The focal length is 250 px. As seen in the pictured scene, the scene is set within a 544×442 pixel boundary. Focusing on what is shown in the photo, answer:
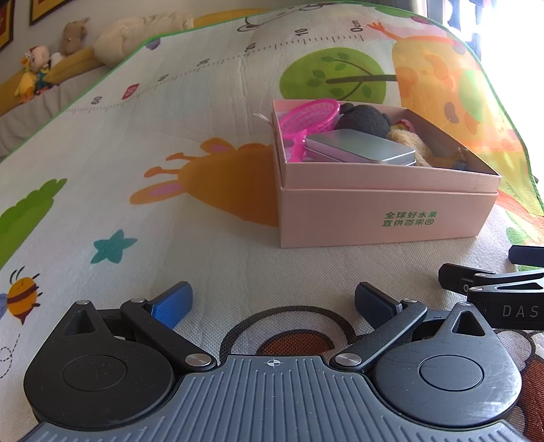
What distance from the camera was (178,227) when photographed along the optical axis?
209 millimetres

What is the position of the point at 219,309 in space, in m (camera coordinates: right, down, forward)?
(-0.033, 0.052, 0.147)

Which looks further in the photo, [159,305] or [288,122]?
[288,122]

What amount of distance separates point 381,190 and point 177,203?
18.5 cm

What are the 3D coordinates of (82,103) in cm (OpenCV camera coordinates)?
(-47.7, -30.5, 44.9)

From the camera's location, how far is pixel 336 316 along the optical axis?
144 millimetres

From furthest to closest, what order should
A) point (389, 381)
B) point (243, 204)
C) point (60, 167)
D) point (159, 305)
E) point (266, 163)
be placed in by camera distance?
point (60, 167) → point (266, 163) → point (243, 204) → point (159, 305) → point (389, 381)

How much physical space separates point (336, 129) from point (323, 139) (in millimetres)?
58

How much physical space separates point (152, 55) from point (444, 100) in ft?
2.30

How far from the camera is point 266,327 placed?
13.8 centimetres

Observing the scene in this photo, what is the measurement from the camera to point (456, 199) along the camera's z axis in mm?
164

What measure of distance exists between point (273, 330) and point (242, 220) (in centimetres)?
10.6

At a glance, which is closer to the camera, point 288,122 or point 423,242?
point 423,242

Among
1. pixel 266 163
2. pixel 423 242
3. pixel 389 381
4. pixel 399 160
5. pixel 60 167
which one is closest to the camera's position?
pixel 389 381

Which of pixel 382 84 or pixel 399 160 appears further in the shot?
pixel 382 84

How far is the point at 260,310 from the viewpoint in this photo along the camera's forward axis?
0.15 metres

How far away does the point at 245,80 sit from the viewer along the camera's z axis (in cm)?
36.3

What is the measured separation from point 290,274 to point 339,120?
7.10 inches

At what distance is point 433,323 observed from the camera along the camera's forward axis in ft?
0.26

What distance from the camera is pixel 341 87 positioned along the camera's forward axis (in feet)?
1.10

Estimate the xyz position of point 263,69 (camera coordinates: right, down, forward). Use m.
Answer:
(-0.016, -0.251, 0.357)

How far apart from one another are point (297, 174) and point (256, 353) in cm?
10.6

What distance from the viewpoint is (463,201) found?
0.17m
